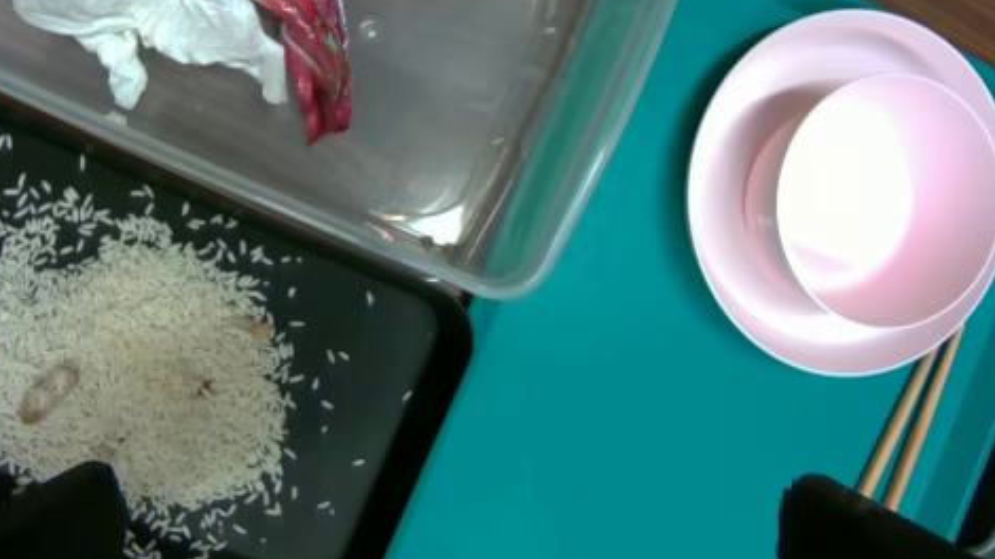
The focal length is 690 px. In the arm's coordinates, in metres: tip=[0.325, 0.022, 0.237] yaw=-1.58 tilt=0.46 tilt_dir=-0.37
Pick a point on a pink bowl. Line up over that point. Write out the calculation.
Pink bowl: at (892, 178)
Where the gripper would land: (366, 311)
Error right in the picture ~ 0.274 m
Error up in the picture ~ 0.072 m
Picture right, in the arm's axes = (cos(yaw), sin(yaw)) = (cos(-1.58), sin(-1.58)) = (-0.009, -1.000)
Picture up, in the arm's axes = (-sin(yaw), cos(yaw)) = (1.000, -0.009)
Move = error right * picture right + error up * picture up = 0.274 * (-0.009, -1.000) + 0.072 * (1.000, -0.009) = (0.070, -0.275) m
Target = tip + move = (0.325, 0.022) + (0.070, -0.275) = (0.395, -0.253) m
Distance to move = sqrt(0.070**2 + (-0.275)**2) = 0.284 m
Lined up before the move (within 0.02 m)? 0.284 >= 0.02, so no
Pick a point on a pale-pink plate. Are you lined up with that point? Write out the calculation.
Pale-pink plate: at (845, 45)
Where the gripper would land: (366, 311)
Error right in the picture ~ 0.241 m
Error up in the picture ~ 0.138 m
Picture right, in the arm's axes = (cos(yaw), sin(yaw)) = (cos(-1.58), sin(-1.58)) = (-0.009, -1.000)
Picture up, in the arm's axes = (-sin(yaw), cos(yaw)) = (1.000, -0.009)
Move = error right * picture right + error up * picture up = 0.241 * (-0.009, -1.000) + 0.138 * (1.000, -0.009) = (0.136, -0.242) m
Target = tip + move = (0.325, 0.022) + (0.136, -0.242) = (0.461, -0.220) m
Distance to move = sqrt(0.136**2 + (-0.242)**2) = 0.278 m
Lined up (within 0.02 m)? 0.278 >= 0.02, so no
